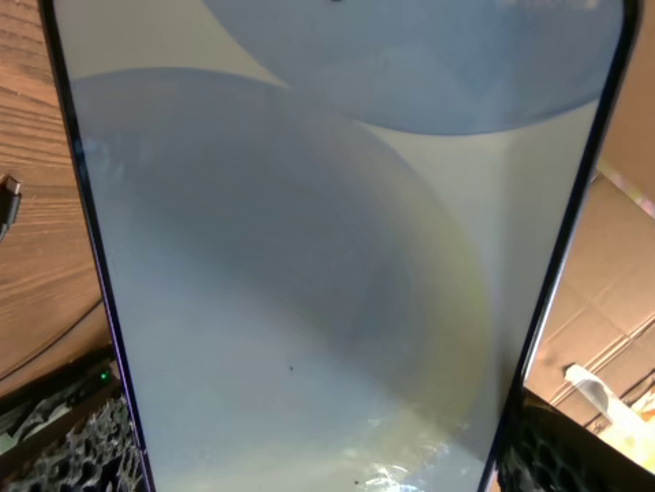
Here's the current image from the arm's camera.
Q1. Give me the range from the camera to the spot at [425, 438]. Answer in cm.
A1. roughly 8.9 centimeters

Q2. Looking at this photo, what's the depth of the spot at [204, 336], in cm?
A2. roughly 7.9 centimeters

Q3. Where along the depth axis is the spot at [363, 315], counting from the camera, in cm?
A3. roughly 7.7 centimeters

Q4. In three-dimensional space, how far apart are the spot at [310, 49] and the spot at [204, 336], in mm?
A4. roughly 51 millimeters

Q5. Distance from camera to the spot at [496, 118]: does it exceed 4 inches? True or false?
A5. false

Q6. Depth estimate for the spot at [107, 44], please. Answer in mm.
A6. roughly 60 millimeters

